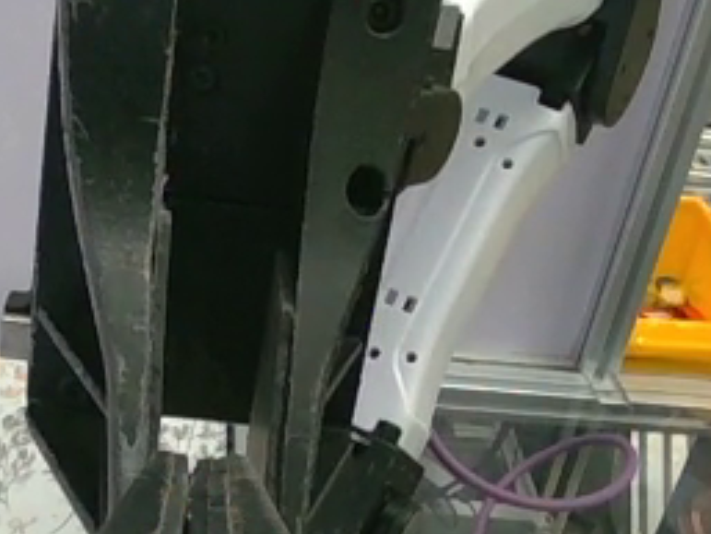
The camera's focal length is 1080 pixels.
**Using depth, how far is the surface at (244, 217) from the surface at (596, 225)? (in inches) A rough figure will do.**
Roughly 27 inches.

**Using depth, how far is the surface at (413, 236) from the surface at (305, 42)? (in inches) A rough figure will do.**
Roughly 14 inches.

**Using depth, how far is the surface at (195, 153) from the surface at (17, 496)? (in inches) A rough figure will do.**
Roughly 20 inches.

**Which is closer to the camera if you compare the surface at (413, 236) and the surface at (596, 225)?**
Closer: the surface at (413, 236)

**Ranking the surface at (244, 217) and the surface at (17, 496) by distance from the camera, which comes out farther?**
The surface at (17, 496) is more distant.

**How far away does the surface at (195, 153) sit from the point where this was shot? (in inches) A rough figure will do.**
It's about 8 inches away.

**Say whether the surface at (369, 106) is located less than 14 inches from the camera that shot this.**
Yes.

